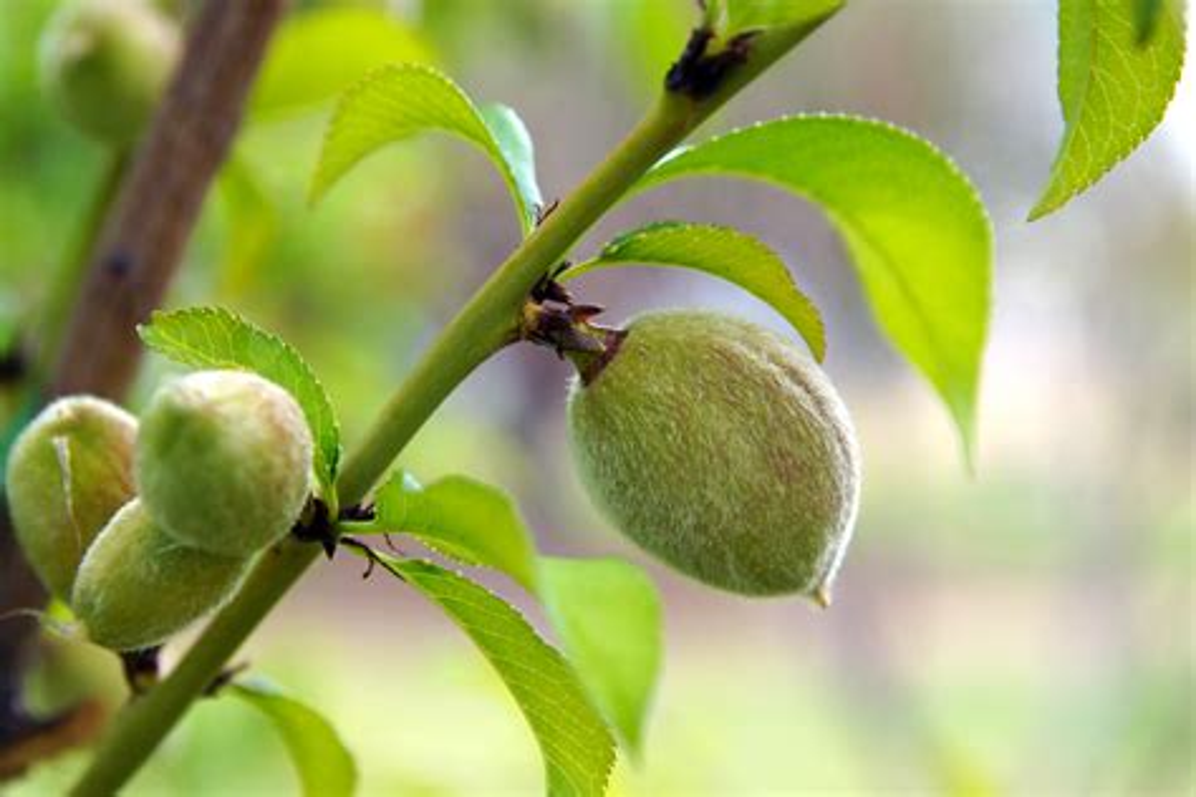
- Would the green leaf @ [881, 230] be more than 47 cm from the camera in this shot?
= No
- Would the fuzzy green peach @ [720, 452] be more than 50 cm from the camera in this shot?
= No
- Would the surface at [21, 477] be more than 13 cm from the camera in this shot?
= Yes
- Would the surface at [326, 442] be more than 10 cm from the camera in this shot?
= Yes
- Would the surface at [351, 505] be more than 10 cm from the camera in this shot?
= Yes
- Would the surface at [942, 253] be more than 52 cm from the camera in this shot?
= No
